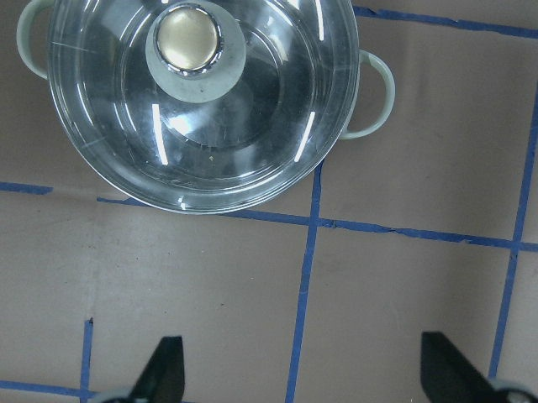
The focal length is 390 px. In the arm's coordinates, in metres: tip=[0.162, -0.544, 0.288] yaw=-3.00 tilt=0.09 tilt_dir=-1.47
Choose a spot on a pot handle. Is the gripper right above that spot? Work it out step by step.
Pot handle: pixel (368, 59)
Spot straight below the gripper: (281, 247)
Error right in the image ≈ 0.069 m
Error up in the image ≈ 0.167 m
Image right, in the arm's axes = (cos(yaw), sin(yaw)) = (cos(-3.00), sin(-3.00)) = (-0.990, -0.141)
Image up, in the arm's axes = (-sin(yaw), cos(yaw)) = (0.141, -0.990)
Move = error right × image right + error up × image up = 0.069 × (-0.990, -0.141) + 0.167 × (0.141, -0.990) = (-0.045, -0.175) m
New position = tip + move = (0.162, -0.544) + (-0.045, -0.175) = (0.117, -0.719) m
Length of the move = √((-0.045)² + (-0.175)²) = 0.181 m
Lined up (within 0.02 m)? 0.181 ≥ 0.02, so no
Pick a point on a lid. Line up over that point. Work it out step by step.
Lid: pixel (155, 121)
Spot straight below the gripper: (281, 247)
Error right in the image ≈ -0.125 m
Error up in the image ≈ 0.137 m
Image right, in the arm's axes = (cos(yaw), sin(yaw)) = (cos(-3.00), sin(-3.00)) = (-0.990, -0.141)
Image up, in the arm's axes = (-sin(yaw), cos(yaw)) = (0.141, -0.990)
Move = error right × image right + error up × image up = -0.125 × (-0.990, -0.141) + 0.137 × (0.141, -0.990) = (0.143, -0.118) m
New position = tip + move = (0.162, -0.544) + (0.143, -0.118) = (0.305, -0.662) m
Length of the move = √(0.143² + (-0.118)²) = 0.185 m
Already lined up (within 0.02 m)? 0.185 ≥ 0.02, so no
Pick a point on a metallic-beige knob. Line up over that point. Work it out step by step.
Metallic-beige knob: pixel (187, 37)
Spot straight below the gripper: (281, 247)
Error right in the image ≈ -0.059 m
Error up in the image ≈ 0.158 m
Image right, in the arm's axes = (cos(yaw), sin(yaw)) = (cos(-3.00), sin(-3.00)) = (-0.990, -0.141)
Image up, in the arm's axes = (-sin(yaw), cos(yaw)) = (0.141, -0.990)
Move = error right × image right + error up × image up = -0.059 × (-0.990, -0.141) + 0.158 × (0.141, -0.990) = (0.081, -0.148) m
New position = tip + move = (0.162, -0.544) + (0.081, -0.148) = (0.243, -0.692) m
Length of the move = √(0.081² + (-0.148)²) = 0.169 m
Already lined up (within 0.02 m)? 0.169 ≥ 0.02, so no
